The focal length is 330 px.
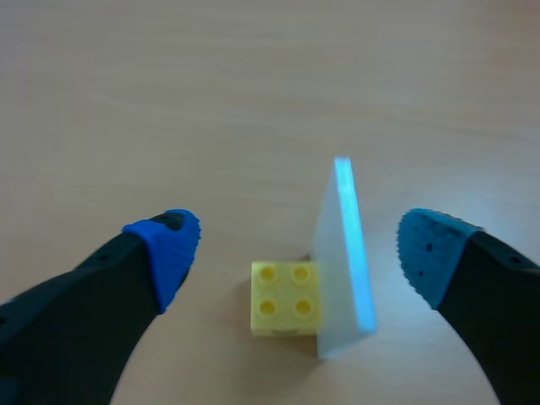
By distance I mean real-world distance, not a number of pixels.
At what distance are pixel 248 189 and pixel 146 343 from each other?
0.104 meters

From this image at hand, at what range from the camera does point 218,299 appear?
0.175m

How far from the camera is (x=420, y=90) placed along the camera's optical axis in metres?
0.264

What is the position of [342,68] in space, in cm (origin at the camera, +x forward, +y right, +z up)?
(27.5, 5.8, 11.7)

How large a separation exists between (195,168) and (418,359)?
0.554 feet

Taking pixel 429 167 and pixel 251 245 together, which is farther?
pixel 429 167

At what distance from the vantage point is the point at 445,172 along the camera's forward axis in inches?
8.77

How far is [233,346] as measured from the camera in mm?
163

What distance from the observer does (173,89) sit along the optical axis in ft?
0.838

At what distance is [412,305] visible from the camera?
0.177 meters

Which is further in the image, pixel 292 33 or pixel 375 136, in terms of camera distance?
pixel 292 33

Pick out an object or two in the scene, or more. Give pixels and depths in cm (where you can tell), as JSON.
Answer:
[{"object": "white card", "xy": [341, 252]}, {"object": "small yellow brick", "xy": [285, 296], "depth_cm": 14.8}]

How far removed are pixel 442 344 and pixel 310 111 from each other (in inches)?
6.80

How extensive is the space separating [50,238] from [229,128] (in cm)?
13.1

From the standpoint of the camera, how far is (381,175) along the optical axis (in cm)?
22.0

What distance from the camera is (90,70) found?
26.4 centimetres

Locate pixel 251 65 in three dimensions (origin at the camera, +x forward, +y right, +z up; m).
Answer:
(0.273, -0.018, 0.119)

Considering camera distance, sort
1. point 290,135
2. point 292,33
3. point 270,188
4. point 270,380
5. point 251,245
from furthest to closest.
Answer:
1. point 292,33
2. point 290,135
3. point 270,188
4. point 251,245
5. point 270,380
